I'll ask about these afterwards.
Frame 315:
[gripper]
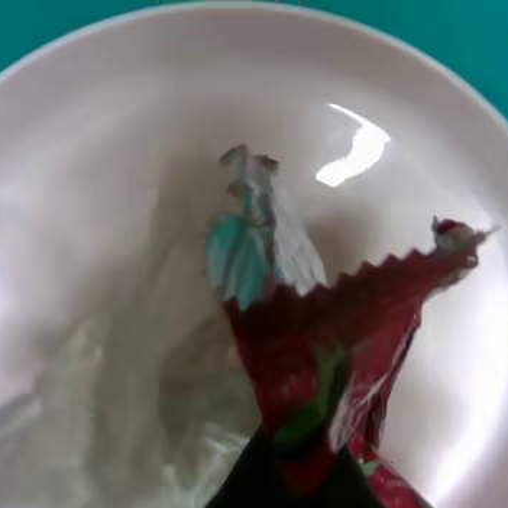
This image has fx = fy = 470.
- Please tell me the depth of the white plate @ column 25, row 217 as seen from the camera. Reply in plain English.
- From the lens, the white plate @ column 25, row 217 is about 4.9 inches away.
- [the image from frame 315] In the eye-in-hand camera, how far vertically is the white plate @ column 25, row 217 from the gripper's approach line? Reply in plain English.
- To bring the jaws onto the white plate @ column 25, row 217 vertically in the wrist view, the gripper should travel 1.1 inches up.
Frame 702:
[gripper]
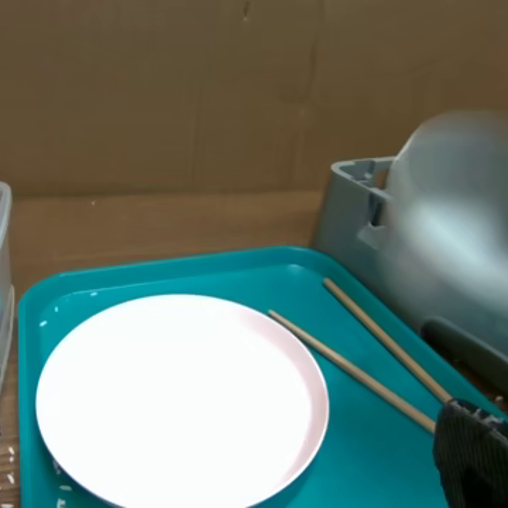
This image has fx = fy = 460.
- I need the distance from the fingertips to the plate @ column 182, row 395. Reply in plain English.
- The plate @ column 182, row 395 sits 9.0 inches from the gripper's fingertips.
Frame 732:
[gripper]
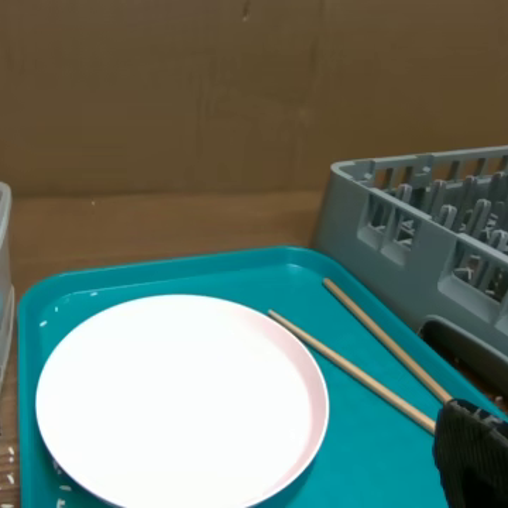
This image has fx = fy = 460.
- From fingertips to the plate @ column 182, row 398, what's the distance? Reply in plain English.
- From the end effector fingertips to the plate @ column 182, row 398 it is 8.9 inches.
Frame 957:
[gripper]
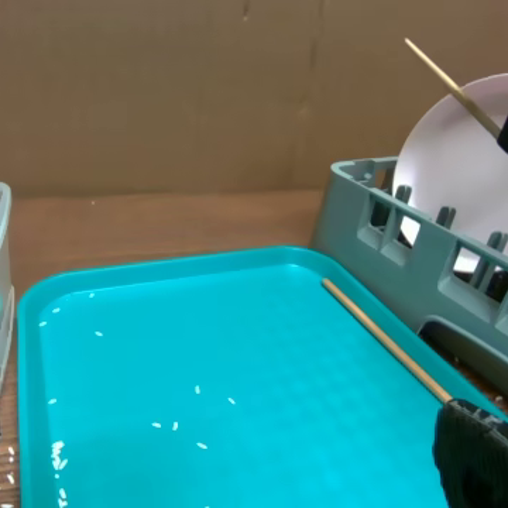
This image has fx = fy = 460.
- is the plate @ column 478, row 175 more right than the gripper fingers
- yes
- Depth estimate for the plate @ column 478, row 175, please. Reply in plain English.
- In camera coordinates, the plate @ column 478, row 175 has a depth of 17.4 inches.
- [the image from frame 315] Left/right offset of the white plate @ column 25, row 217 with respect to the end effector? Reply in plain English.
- Laterally, the white plate @ column 25, row 217 lies away from the gripper tips by 2.8 inches to the left.
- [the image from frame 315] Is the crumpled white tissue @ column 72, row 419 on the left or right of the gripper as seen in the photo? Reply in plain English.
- Relative to my fingers, the crumpled white tissue @ column 72, row 419 is on my left.
